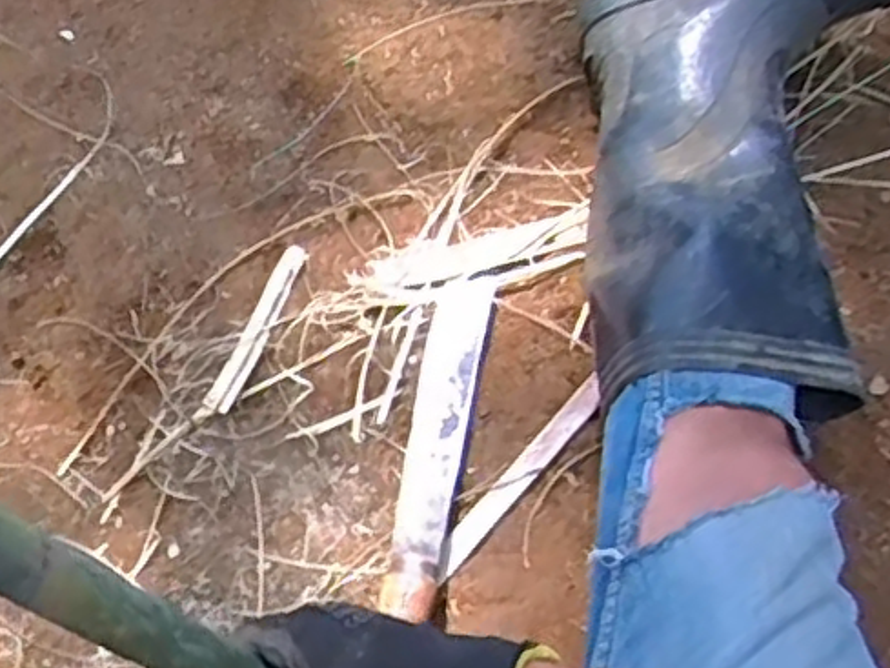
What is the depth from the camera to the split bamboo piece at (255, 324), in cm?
77.6
